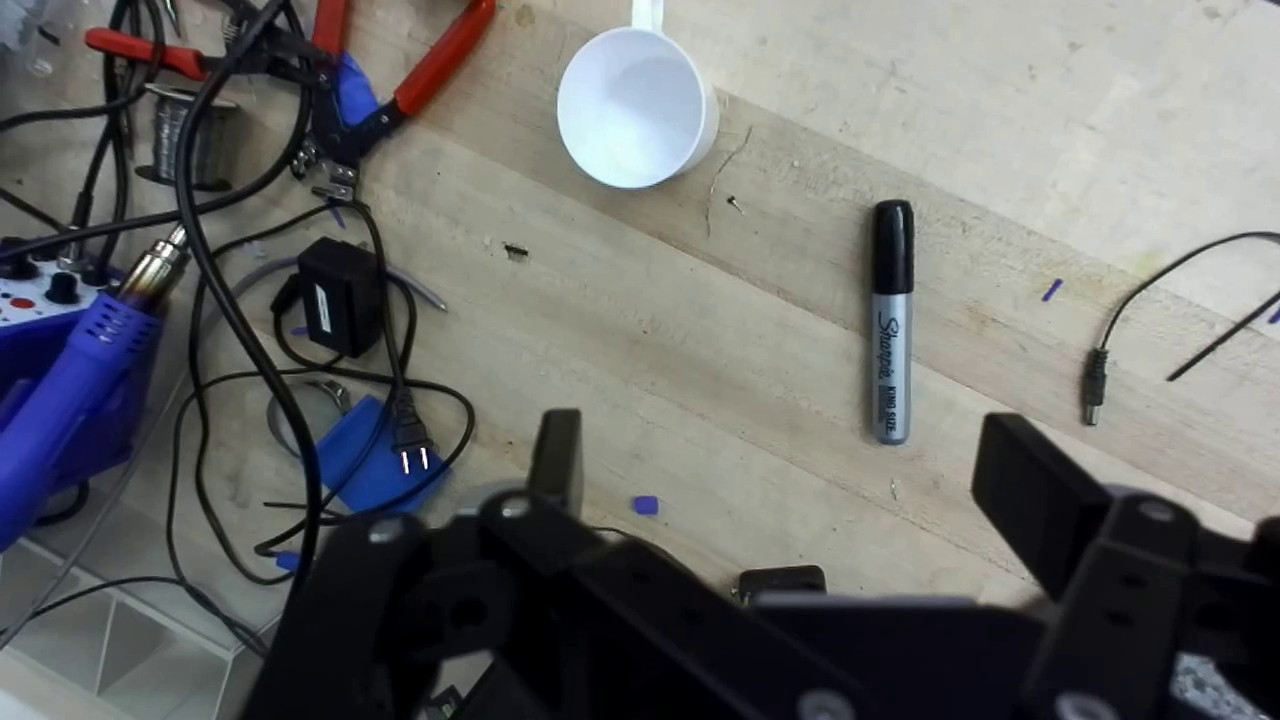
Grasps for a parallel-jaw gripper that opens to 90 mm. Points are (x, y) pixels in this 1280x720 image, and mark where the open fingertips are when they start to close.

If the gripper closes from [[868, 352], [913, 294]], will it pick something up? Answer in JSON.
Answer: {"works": false, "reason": "too_narrow"}

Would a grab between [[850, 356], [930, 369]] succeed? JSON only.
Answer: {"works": true}

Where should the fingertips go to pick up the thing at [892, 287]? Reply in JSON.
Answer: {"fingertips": [[853, 325], [928, 323]]}

